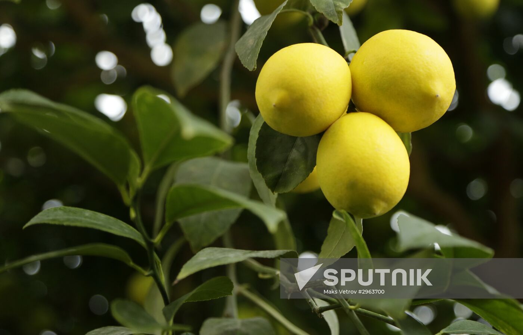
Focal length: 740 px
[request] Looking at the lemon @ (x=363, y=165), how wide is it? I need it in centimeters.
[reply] Approx. 6.2 cm.
